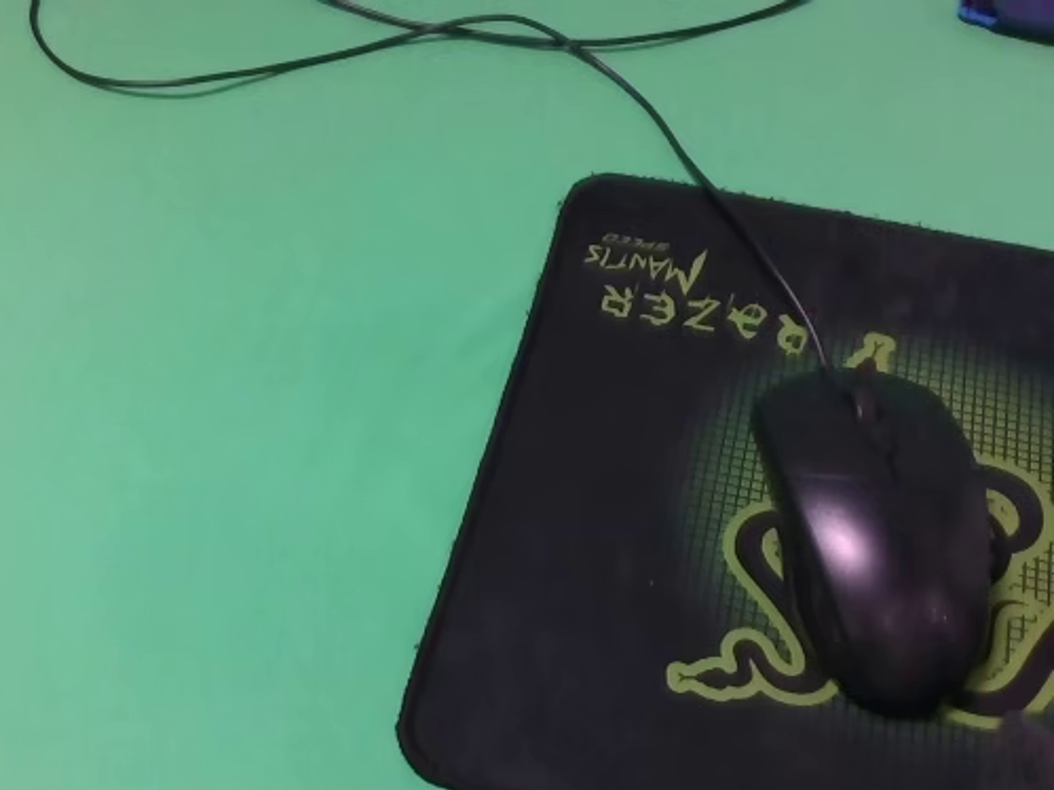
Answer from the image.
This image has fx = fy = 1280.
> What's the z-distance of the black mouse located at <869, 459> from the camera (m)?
0.374 metres
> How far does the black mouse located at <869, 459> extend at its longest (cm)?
10.9 centimetres
